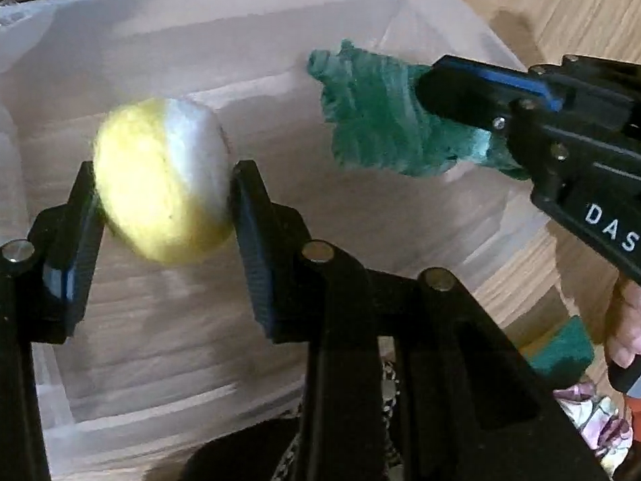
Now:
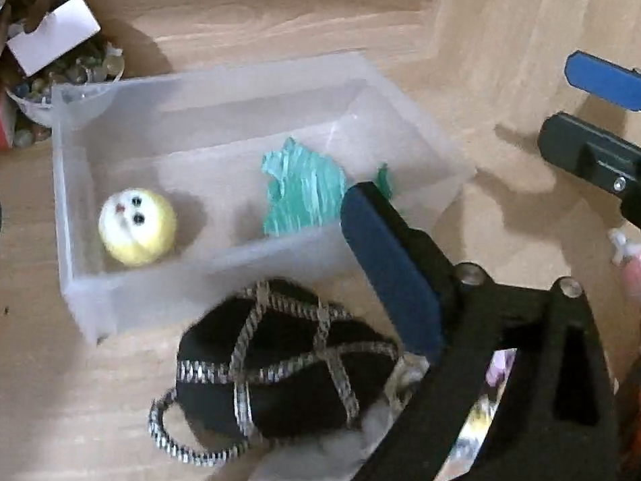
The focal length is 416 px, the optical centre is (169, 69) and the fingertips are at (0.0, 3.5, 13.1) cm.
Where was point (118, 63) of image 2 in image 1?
out of view
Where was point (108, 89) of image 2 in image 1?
[39, 10]
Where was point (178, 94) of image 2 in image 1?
[152, 9]
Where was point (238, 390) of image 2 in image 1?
out of view
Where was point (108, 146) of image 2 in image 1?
[46, 97]
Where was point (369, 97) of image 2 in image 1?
[411, 16]
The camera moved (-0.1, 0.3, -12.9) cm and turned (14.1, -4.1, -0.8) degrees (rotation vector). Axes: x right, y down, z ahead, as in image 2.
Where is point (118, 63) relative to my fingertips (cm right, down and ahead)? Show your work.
Same point in image 1: out of view, so can't triangulate
Depth by eye ≈ 35.5 cm
Right of the camera = (x − centre x) × depth ÷ focal length = (118 − 169) × 35.5 ÷ 416 = -4.4 cm
Down from the camera = (y − centre y) × depth ÷ focal length = (63 − 69) × 35.5 ÷ 416 = -0.5 cm
From the fingertips = (right, down, depth) − fingertips = (-4.4, -0.5, 35.5) − (0.0, 3.5, 13.1) = (-4.4, -4.0, 22.4) cm
Would the fingertips close on that exact spot? no
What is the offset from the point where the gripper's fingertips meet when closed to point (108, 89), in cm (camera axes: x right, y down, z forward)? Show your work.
Same point in image 1: (39, 10)
Lens distortion: too large to triangulate
Depth by eye ≈ 29.6 cm
Right of the camera = (x − centre x) × depth ÷ focal length = (108 − 169) × 29.6 ÷ 416 = -4.3 cm
Down from the camera = (y − centre y) × depth ÷ focal length = (89 − 69) × 29.6 ÷ 416 = 1.4 cm
From the fingertips = (right, down, depth) − fingertips = (-4.3, 1.4, 29.6) − (0.0, 3.5, 13.1) = (-4.3, -2.1, 16.5) cm
Would the fingertips close on that exact spot? no
